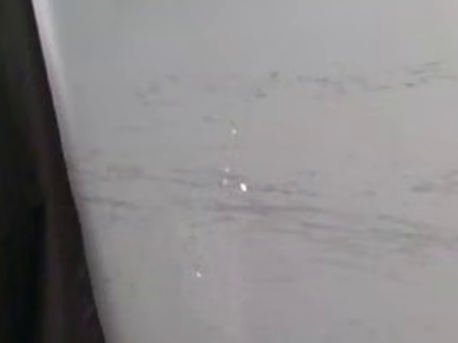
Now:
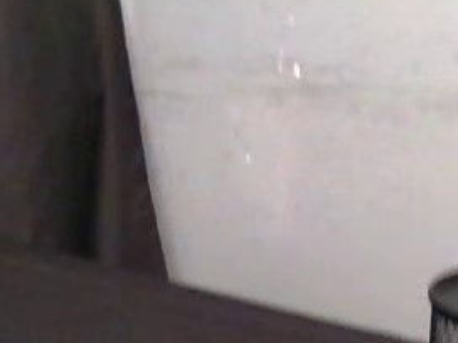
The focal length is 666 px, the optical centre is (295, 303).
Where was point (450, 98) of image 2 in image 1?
[409, 230]
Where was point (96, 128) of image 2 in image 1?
[34, 244]
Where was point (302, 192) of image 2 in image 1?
[256, 316]
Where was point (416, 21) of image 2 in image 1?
[367, 144]
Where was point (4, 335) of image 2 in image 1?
out of view
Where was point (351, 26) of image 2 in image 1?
[297, 144]
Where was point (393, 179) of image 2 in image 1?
[352, 311]
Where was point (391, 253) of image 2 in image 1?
out of view
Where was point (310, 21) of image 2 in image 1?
[254, 136]
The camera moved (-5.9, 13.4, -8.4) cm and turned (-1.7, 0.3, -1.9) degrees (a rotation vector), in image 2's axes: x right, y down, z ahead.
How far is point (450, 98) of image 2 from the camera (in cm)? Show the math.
Same point in image 1: (409, 230)
Lens distortion: small
With the camera's turn undone = (409, 230) rotated by (1.7, -0.3, 1.9) degrees = (409, 214)
Shift in y = 214 − 98 = 116 px
Pixels from centre = 214 − 303 = -89 px
Depth = (focal length × move down − pixels from centre × move ahead) ÷ shift = (666 × 13.4 − (-89) × (-8.4)) ÷ 116 = (8924.4 − 747.6) ÷ 116 = 8176.8 ÷ 116 = 70.5 cm
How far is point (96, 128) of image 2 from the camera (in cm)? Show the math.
Same point in image 1: (34, 244)
Lens distortion: small
With the camera's turn undone = (34, 244) rotated by (1.7, -0.3, 1.9) degrees = (32, 215)
Shift in y = 215 − 128 = 87 px
Pixels from centre = 215 − 303 = -88 px
Depth = (focal length × move down − pixels from centre × move ahead) ÷ shift = (666 × 13.4 − (-88) × (-8.4)) ÷ 87 = (8924.4 − 739.2) ÷ 87 = 8185.2 ÷ 87 = 94.1 cm
